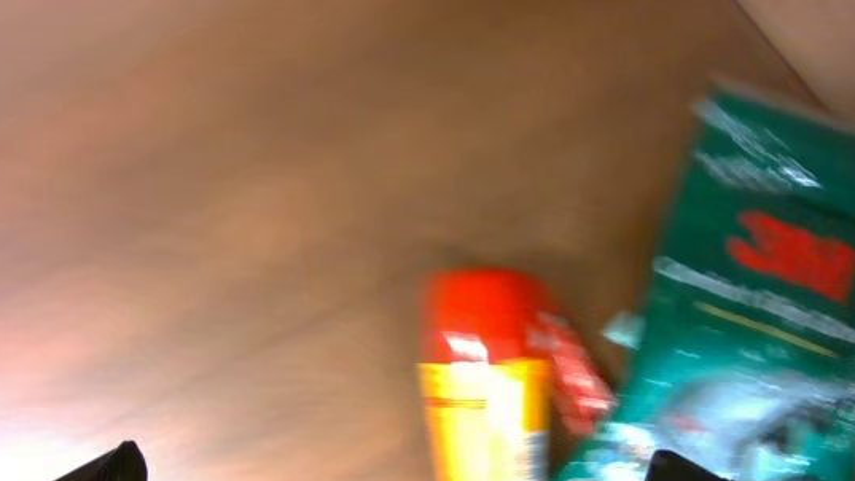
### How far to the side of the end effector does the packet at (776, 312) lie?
20.0 cm to the right

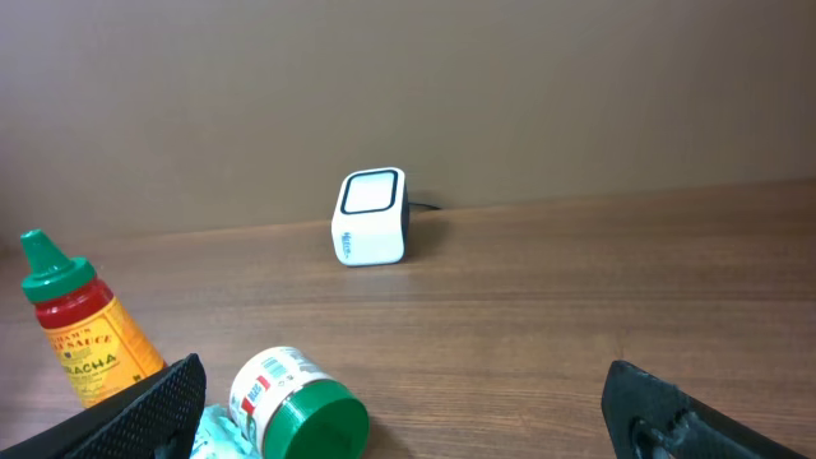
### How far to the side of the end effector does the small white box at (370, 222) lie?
4.4 cm to the left

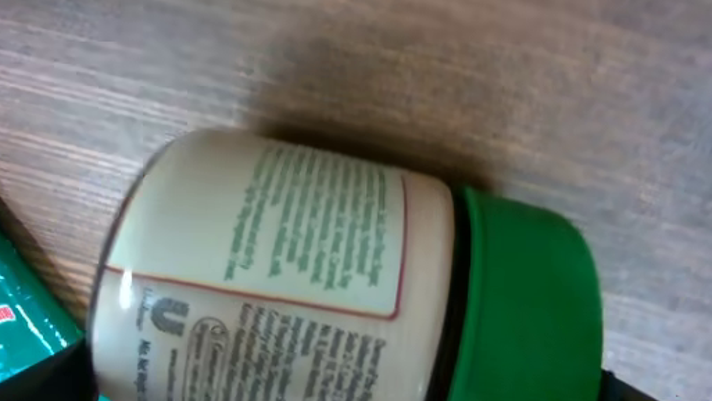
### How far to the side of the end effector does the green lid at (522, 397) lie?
3.3 cm to the right

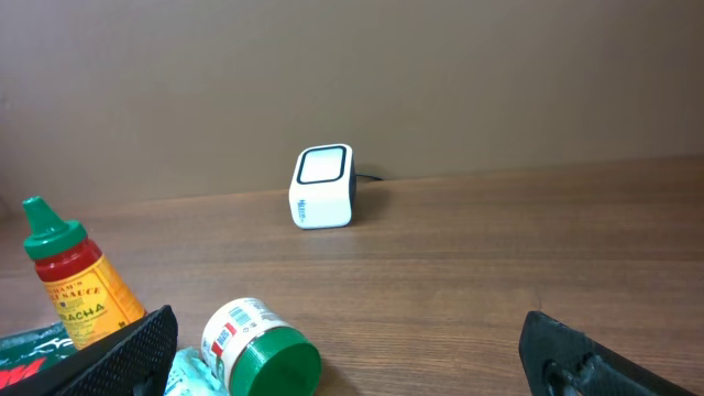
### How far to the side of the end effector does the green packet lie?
32.3 cm to the left

